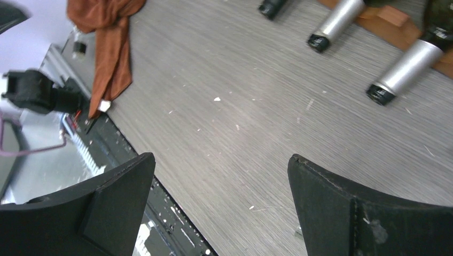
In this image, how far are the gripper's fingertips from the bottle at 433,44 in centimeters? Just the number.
24.4
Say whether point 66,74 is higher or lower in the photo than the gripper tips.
higher
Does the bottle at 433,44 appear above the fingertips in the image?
yes
